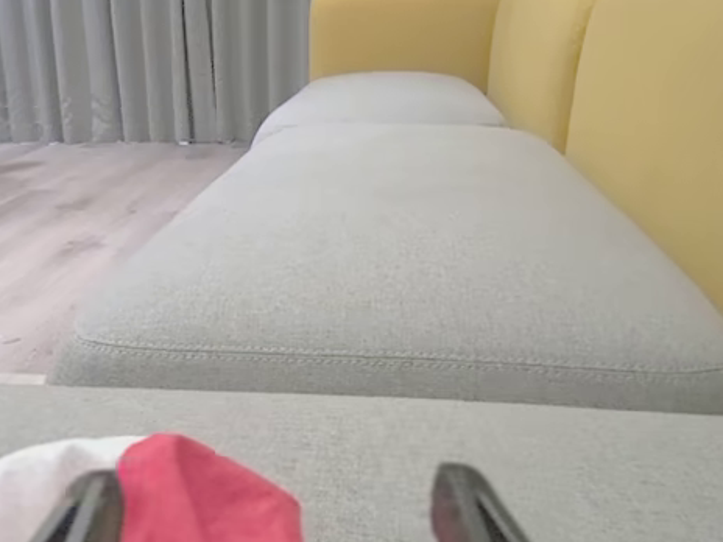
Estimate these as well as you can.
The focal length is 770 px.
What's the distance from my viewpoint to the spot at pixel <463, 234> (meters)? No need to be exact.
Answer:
0.75 meters
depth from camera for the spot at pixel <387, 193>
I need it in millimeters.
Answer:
891 millimeters
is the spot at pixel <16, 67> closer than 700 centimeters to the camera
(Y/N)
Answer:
Y
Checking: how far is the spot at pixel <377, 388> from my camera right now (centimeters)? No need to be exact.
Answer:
57 centimeters
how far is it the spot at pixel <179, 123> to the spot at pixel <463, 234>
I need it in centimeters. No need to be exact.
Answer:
310 centimeters
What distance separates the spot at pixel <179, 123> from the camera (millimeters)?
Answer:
3643 millimeters
